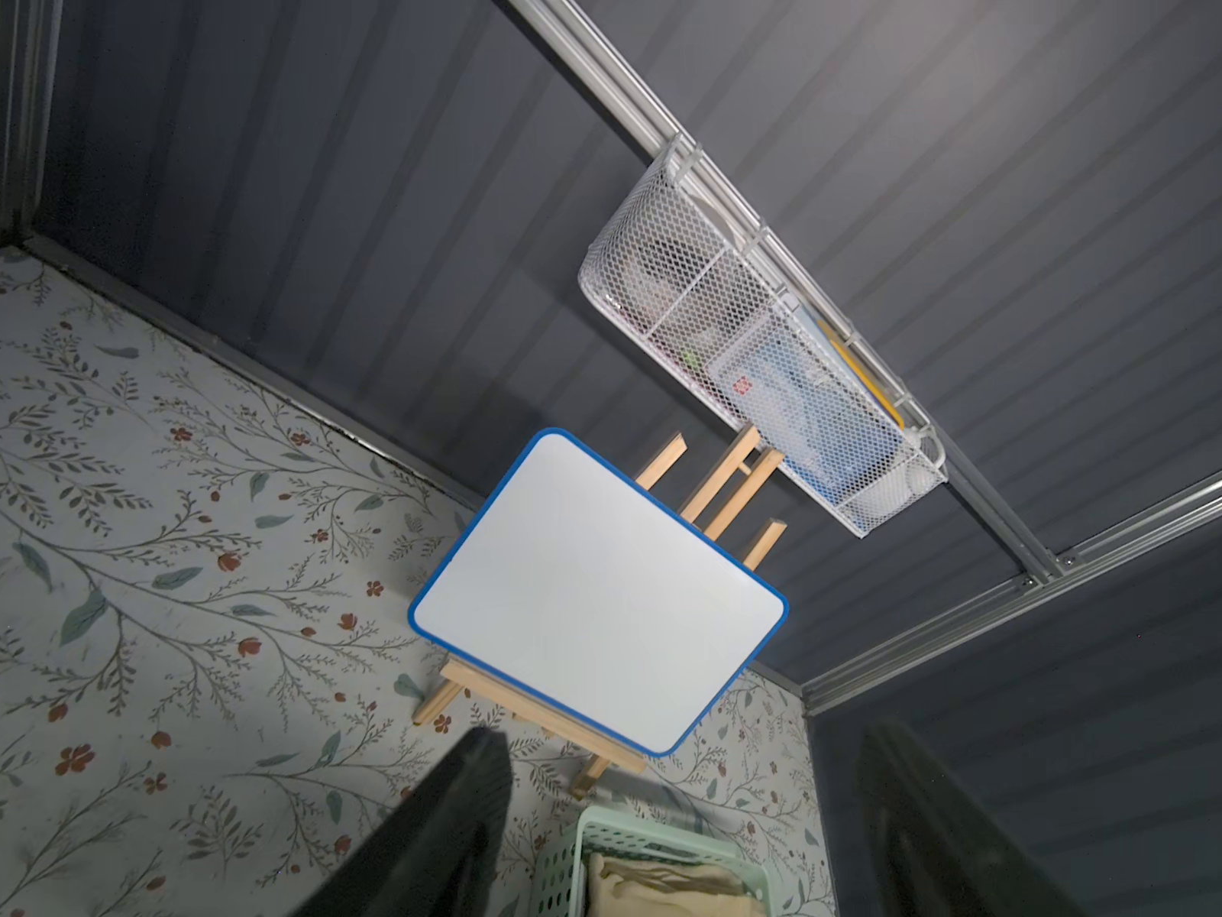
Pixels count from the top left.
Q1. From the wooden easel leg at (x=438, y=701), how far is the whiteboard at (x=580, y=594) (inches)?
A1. 6 in.

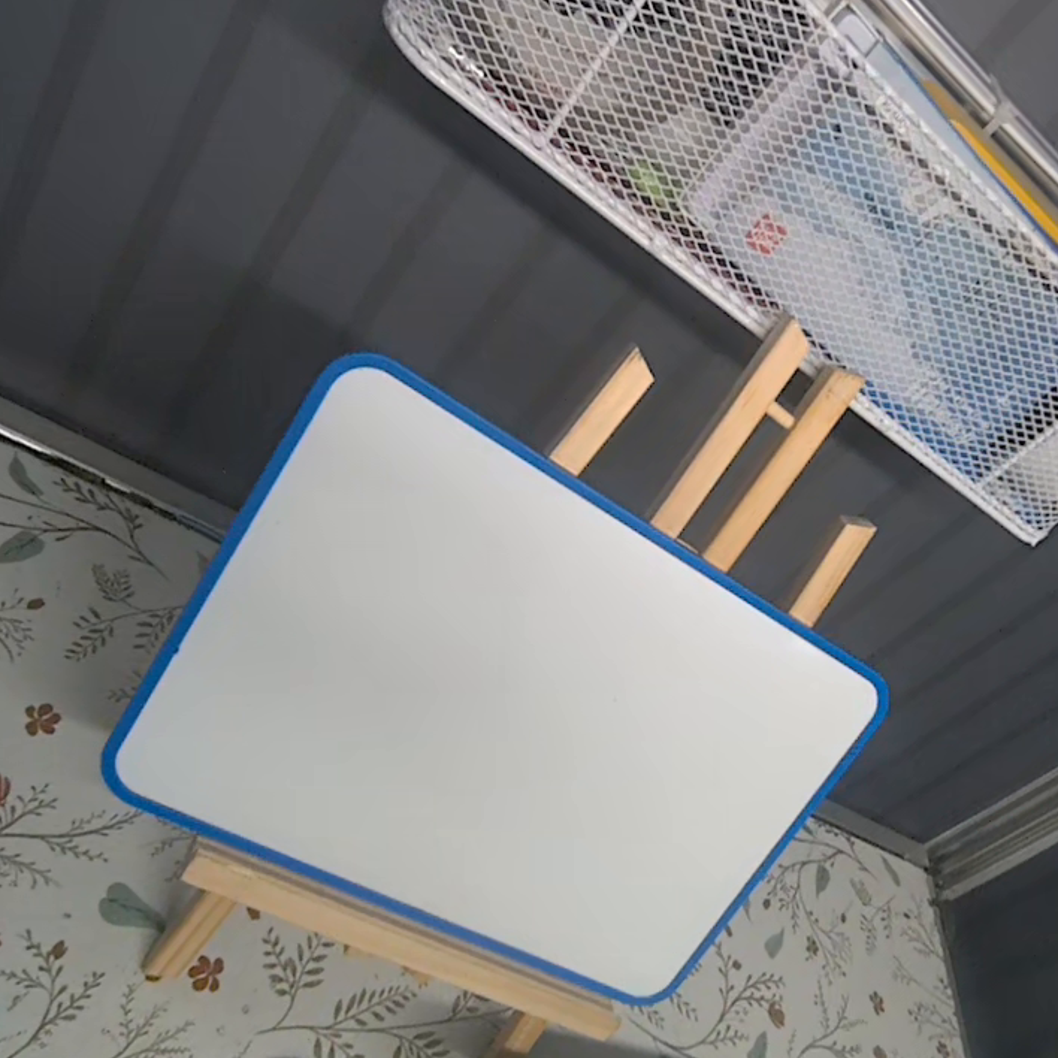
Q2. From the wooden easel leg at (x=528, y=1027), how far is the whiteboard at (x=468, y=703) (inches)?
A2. 7 in.

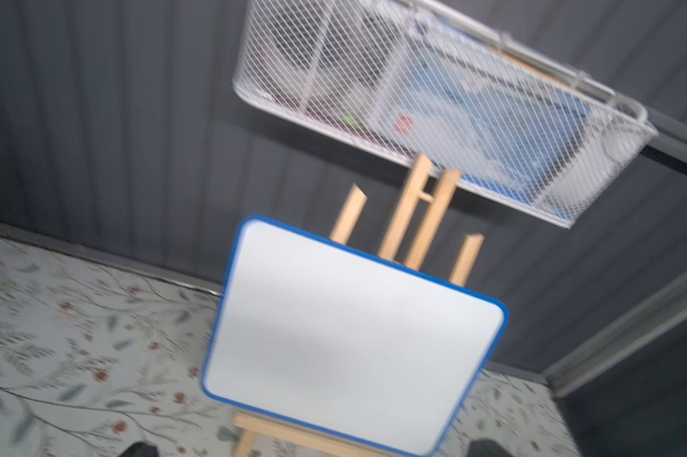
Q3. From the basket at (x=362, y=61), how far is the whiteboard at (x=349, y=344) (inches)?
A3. 10 in.

